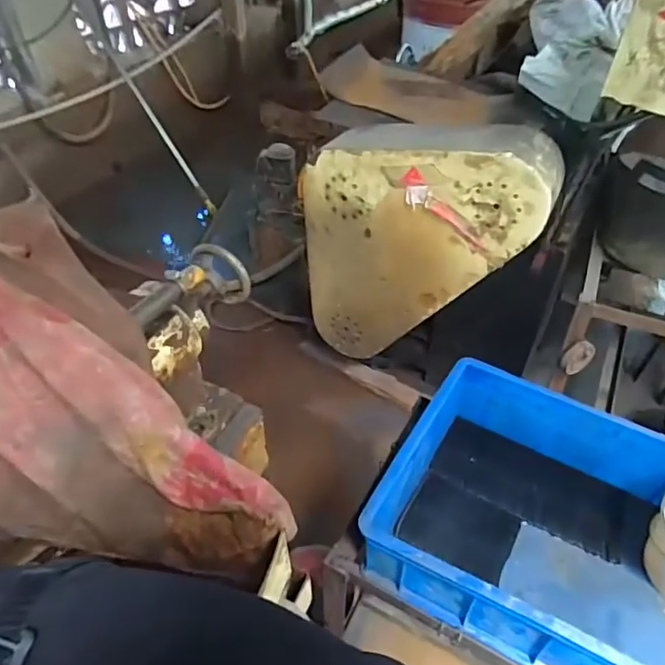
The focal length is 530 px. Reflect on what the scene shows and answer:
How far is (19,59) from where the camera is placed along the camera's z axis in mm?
2344

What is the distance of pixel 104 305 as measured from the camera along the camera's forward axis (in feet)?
1.984

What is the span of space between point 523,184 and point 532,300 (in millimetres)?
373

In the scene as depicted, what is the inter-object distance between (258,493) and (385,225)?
0.832 metres

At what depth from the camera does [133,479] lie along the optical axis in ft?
1.999

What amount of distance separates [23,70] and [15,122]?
1.000 feet

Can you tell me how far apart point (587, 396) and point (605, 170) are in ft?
2.184

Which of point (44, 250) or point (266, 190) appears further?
point (266, 190)

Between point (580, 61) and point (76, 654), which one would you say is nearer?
point (76, 654)

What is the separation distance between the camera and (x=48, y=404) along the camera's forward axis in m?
0.530

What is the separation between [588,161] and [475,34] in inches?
27.95

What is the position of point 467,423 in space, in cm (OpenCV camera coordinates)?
(23.3, 15.6, 87.9)

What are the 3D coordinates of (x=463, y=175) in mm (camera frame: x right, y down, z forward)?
(275, -323, 1093)

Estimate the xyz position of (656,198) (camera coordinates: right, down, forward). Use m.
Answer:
(0.733, -0.301, 1.150)

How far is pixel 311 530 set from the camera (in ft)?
5.394

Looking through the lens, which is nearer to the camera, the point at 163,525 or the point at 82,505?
the point at 82,505

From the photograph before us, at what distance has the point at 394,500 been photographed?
0.711 m

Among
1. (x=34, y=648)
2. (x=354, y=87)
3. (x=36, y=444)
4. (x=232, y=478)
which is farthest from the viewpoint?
(x=354, y=87)

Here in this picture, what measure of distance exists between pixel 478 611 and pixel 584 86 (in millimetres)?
1127

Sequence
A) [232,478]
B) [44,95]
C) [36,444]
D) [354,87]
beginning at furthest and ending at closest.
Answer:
[44,95]
[354,87]
[232,478]
[36,444]

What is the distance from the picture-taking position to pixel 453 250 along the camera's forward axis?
4.013 ft

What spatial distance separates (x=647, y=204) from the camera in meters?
1.175

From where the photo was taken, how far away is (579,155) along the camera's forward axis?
3.498ft
